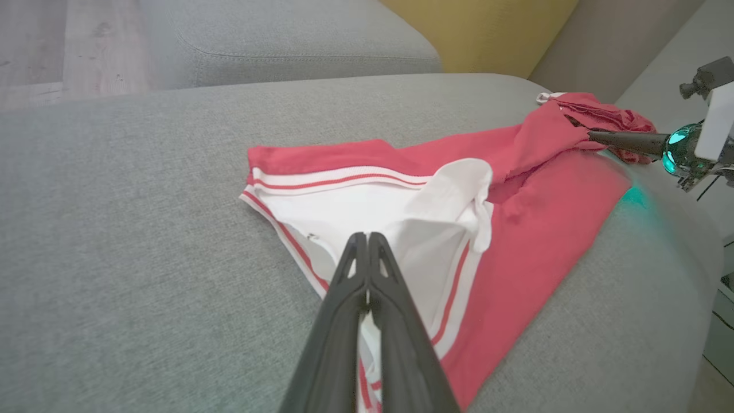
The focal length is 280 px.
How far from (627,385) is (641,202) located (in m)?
0.270

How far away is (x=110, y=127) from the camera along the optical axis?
0.209 m

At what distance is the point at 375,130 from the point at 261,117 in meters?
0.107

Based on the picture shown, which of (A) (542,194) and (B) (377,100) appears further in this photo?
(B) (377,100)

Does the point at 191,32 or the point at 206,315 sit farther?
the point at 191,32

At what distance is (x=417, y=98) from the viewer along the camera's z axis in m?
0.353

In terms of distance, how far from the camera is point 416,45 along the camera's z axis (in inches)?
23.52

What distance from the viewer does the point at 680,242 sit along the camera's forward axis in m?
0.322

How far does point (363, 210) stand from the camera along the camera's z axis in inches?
6.65

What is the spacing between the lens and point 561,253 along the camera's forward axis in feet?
0.717

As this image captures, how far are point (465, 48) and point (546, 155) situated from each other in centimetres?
52.5

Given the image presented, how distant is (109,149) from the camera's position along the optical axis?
192 millimetres

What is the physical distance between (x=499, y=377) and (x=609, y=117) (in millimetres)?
424

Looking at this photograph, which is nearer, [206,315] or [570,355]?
[206,315]

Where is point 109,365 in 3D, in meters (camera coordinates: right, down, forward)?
(-0.113, 0.064, 0.117)

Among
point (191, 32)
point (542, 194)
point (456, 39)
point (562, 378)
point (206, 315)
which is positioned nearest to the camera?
point (206, 315)

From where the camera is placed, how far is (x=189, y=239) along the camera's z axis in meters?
0.160

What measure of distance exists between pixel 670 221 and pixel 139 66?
53.48 inches

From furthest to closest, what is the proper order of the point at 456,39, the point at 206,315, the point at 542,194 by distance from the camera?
the point at 456,39
the point at 542,194
the point at 206,315

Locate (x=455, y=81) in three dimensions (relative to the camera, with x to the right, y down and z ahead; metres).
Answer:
(0.142, -0.220, 0.445)

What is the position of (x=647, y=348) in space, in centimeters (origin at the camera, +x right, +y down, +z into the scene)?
(22.2, 10.3, 20.9)

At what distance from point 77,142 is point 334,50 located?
41.1 cm

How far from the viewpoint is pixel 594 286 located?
225mm
